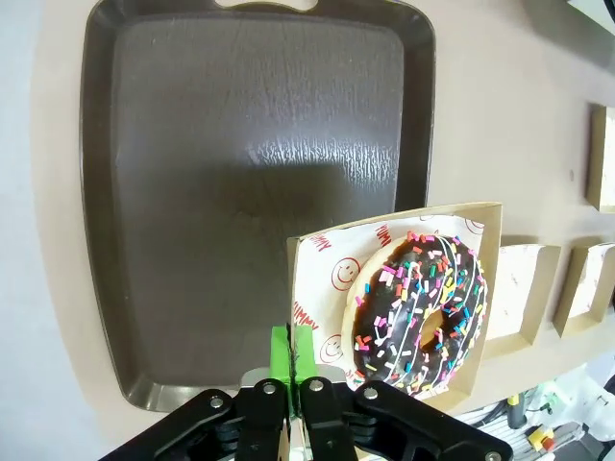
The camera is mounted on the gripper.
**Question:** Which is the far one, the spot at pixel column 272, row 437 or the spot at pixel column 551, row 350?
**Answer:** The spot at pixel column 551, row 350

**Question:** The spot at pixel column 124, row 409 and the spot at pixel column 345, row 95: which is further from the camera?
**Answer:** The spot at pixel column 124, row 409

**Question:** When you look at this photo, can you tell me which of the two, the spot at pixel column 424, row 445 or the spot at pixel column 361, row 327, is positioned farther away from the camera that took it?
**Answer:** The spot at pixel column 361, row 327

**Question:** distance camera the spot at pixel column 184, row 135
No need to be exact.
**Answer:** About 26 cm

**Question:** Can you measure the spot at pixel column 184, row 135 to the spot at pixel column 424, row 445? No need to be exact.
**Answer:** About 26 cm

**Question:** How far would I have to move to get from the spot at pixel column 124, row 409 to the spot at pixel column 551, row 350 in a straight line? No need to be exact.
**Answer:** About 61 cm

